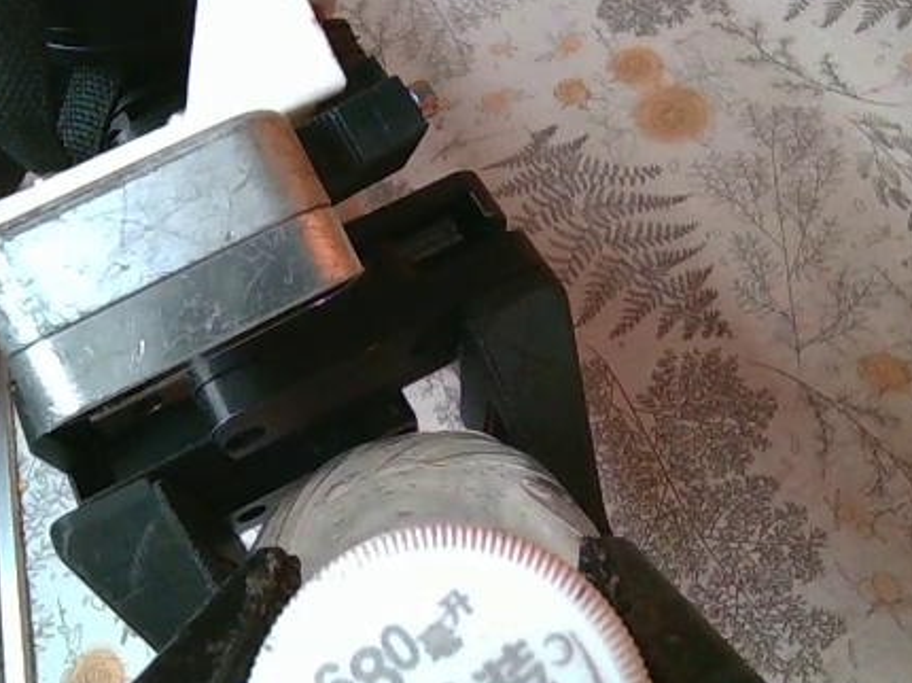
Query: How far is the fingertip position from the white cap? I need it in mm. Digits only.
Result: 30
